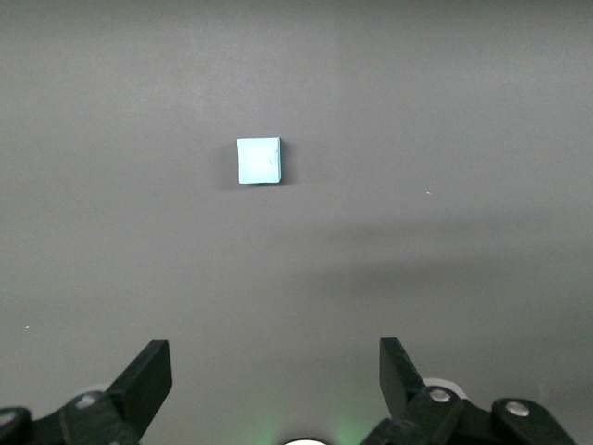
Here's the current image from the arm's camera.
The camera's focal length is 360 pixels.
The breadth of the light blue block @ [258, 152] is about 60 mm.
The picture puts the light blue block @ [258, 152] at a depth of 517 mm.
